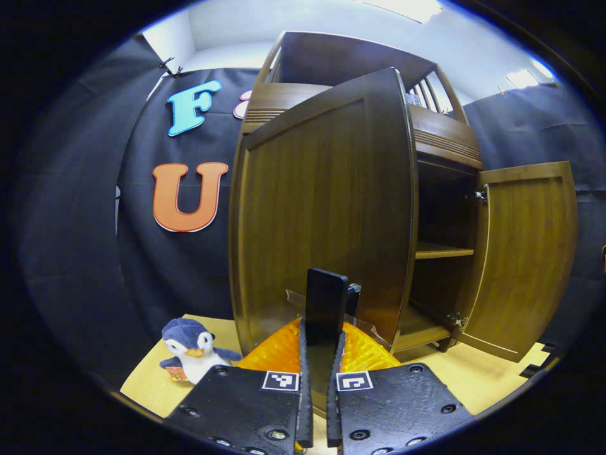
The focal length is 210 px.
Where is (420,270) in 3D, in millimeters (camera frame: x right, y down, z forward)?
(393, 164, 583)

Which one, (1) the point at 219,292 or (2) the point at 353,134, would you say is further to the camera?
(1) the point at 219,292

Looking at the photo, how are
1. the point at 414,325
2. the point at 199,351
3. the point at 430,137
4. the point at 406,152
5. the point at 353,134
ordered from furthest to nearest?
the point at 414,325 > the point at 430,137 > the point at 199,351 > the point at 353,134 > the point at 406,152

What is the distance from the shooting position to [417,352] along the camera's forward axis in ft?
1.340

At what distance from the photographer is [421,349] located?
0.416m

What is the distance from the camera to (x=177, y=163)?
0.629m

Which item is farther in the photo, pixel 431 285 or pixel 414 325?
pixel 431 285

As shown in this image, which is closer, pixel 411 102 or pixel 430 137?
pixel 430 137

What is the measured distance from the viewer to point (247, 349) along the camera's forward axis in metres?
0.312

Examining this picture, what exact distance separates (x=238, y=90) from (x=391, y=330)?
1.013m

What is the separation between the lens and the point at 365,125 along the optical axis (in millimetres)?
131

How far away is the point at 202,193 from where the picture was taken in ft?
2.147

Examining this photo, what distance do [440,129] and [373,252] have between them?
1.360 feet

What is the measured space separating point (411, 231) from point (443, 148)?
1.182ft

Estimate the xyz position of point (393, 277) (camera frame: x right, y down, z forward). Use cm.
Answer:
(6.0, 3.8, 12.1)

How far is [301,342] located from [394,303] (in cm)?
7.0

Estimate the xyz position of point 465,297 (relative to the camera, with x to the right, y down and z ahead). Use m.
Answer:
(0.401, 0.201, 0.354)

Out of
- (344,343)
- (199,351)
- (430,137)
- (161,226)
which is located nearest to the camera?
(344,343)

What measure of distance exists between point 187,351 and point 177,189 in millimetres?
614

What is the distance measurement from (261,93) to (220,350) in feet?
1.881

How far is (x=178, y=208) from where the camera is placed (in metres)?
0.636

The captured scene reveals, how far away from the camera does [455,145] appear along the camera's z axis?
322 mm

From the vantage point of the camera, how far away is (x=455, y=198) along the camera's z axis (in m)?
0.423
